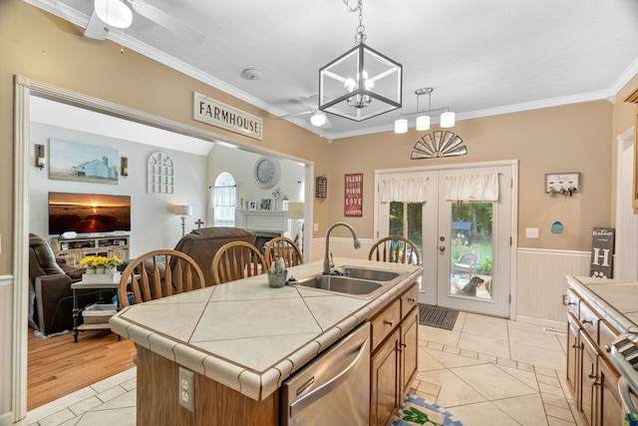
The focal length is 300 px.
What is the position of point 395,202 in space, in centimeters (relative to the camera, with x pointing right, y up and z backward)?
(115, 17, -455)

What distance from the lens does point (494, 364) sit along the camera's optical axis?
105 inches

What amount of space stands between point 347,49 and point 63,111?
5.92 meters

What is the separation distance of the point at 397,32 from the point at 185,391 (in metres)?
2.54

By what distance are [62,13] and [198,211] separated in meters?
6.90

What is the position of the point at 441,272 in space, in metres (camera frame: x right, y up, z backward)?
(1.70, -0.83, -4.19)

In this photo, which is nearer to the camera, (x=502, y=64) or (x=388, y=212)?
(x=502, y=64)

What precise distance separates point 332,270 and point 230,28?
76.9 inches

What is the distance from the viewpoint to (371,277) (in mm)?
2357

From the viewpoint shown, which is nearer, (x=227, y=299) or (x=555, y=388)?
(x=227, y=299)

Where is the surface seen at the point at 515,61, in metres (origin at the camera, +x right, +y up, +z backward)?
(1.74, 1.34, -2.67)

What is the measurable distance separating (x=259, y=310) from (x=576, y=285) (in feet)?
6.65

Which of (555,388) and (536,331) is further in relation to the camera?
(536,331)

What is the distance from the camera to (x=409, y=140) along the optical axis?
14.6 feet

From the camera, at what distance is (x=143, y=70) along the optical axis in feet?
8.23

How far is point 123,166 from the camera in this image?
270 inches

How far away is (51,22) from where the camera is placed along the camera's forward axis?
6.57 feet

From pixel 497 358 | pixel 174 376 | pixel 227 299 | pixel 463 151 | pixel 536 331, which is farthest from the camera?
pixel 463 151

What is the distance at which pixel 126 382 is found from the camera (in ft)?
7.82

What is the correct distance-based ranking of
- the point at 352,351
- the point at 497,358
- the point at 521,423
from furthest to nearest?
the point at 497,358 → the point at 521,423 → the point at 352,351

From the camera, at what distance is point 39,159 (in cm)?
560

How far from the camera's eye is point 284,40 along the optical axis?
2393 mm

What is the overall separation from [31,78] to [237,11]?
1385 millimetres
